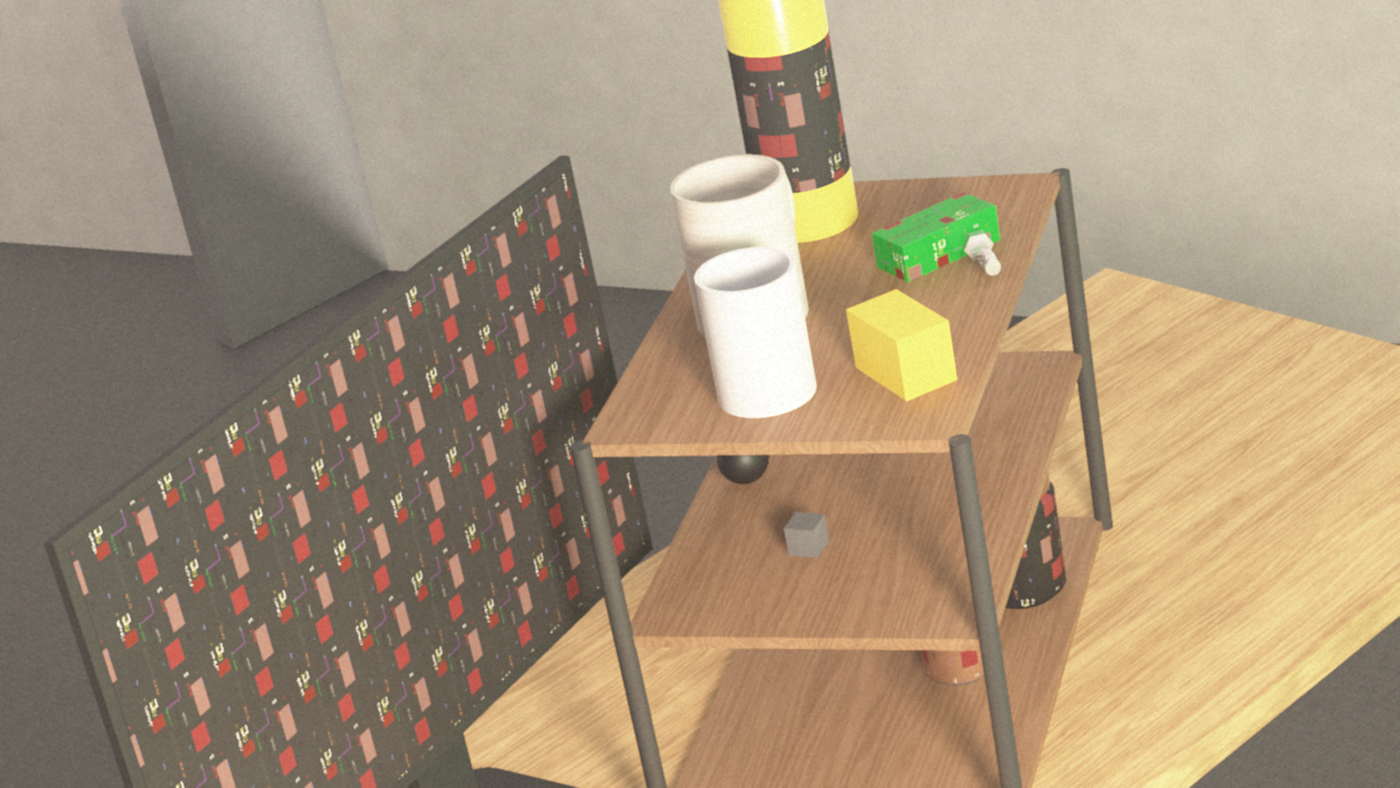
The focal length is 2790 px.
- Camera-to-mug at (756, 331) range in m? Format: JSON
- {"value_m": 1.83}
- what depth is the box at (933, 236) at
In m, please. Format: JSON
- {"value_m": 2.00}
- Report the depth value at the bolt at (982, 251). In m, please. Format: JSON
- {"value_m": 1.99}
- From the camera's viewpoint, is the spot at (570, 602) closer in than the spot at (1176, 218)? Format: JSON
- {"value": true}
